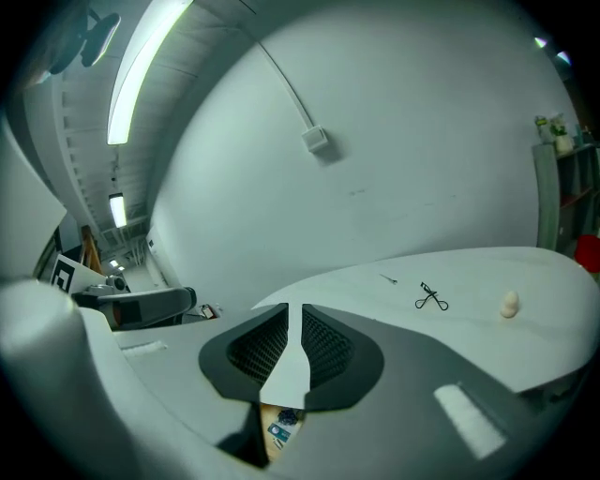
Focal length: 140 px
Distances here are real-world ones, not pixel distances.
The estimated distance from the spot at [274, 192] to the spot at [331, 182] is 284 mm.
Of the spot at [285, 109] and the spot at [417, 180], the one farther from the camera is the spot at [285, 109].
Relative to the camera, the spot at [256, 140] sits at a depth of 620 mm.
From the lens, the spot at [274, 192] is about 676 mm away.
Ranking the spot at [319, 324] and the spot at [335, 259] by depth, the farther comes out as the spot at [335, 259].
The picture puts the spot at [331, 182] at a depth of 547 mm.
